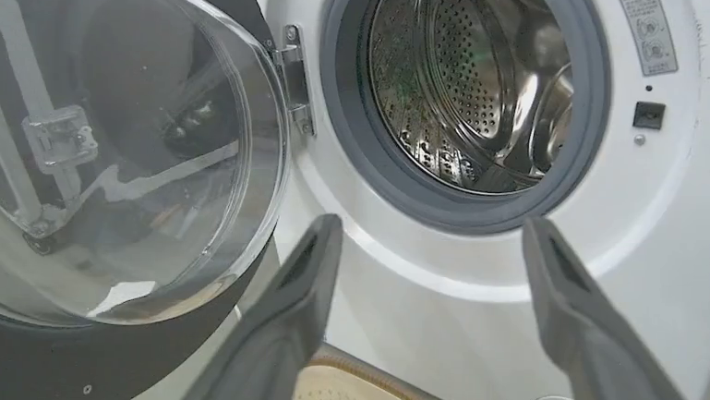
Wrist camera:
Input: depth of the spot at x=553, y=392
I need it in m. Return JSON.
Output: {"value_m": 0.510}
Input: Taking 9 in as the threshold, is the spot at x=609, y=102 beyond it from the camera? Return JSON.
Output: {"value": true}
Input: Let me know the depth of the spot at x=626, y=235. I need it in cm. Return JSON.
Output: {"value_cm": 39.2}
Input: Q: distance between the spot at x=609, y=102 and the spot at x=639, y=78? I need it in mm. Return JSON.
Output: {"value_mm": 33}
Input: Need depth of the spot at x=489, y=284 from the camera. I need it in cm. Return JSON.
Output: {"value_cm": 52.5}
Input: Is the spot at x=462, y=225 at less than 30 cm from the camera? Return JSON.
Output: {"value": false}
